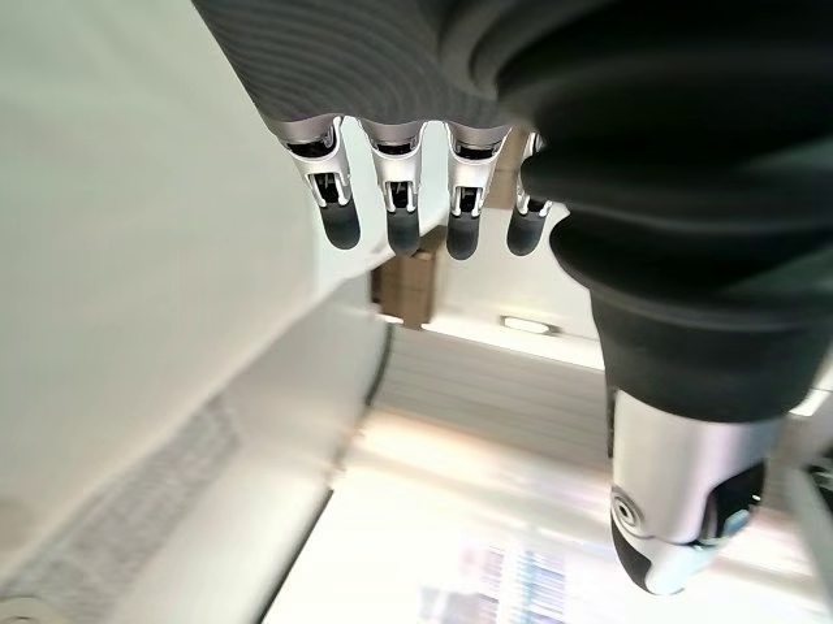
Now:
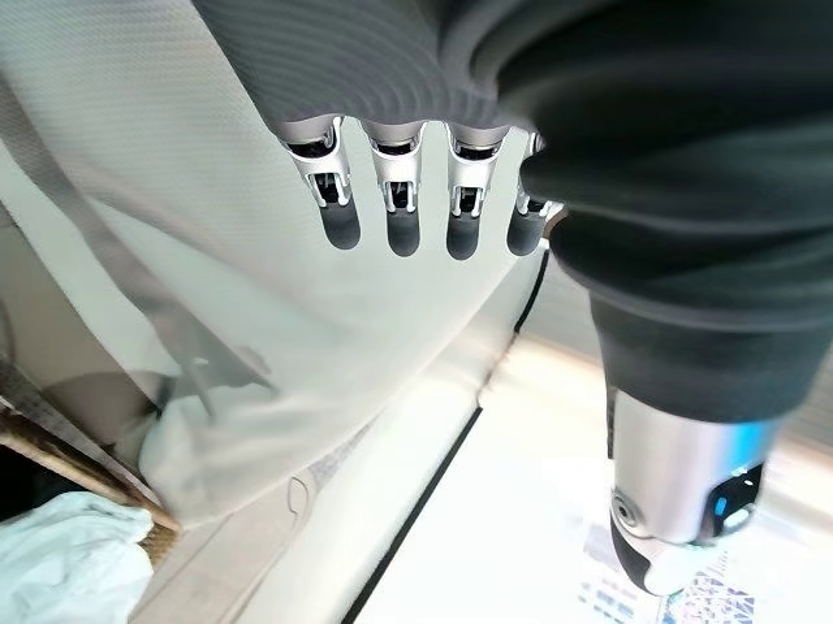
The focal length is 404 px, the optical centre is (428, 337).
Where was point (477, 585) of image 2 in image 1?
out of view
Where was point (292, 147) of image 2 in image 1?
on the gripper
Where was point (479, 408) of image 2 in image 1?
[329, 491]
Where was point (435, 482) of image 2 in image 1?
[282, 588]
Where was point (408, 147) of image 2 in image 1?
on the gripper
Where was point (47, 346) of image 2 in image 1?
out of view
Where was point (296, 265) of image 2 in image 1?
out of view
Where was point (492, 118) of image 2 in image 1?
on the gripper
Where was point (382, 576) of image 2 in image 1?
out of view
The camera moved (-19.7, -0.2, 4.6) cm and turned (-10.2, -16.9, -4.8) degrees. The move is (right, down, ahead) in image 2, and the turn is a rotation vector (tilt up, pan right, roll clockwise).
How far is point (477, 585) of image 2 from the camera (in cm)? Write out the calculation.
Same point in image 1: out of view, so can't triangulate
Depth by eye ≈ 190.9 cm
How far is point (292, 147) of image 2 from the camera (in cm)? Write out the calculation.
Same point in image 1: it moves with the camera, so can't triangulate
Depth by eye ≈ 10.3 cm
